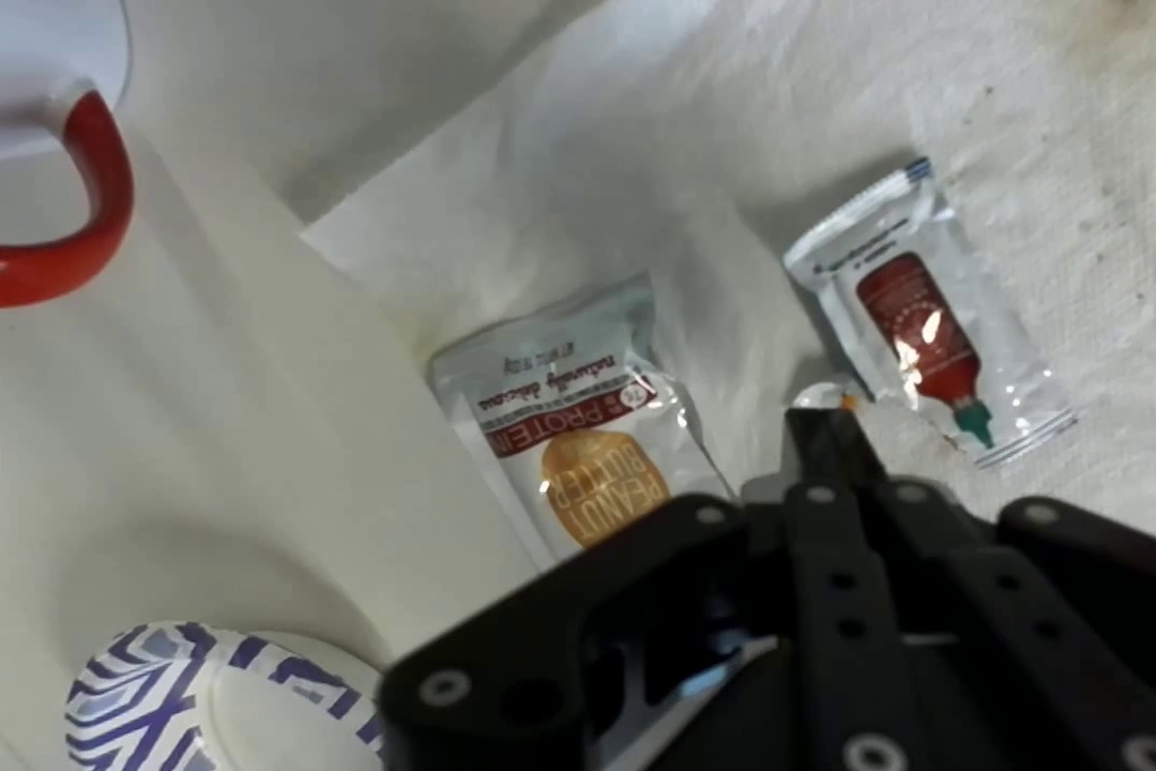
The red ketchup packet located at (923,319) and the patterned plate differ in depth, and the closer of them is the red ketchup packet.
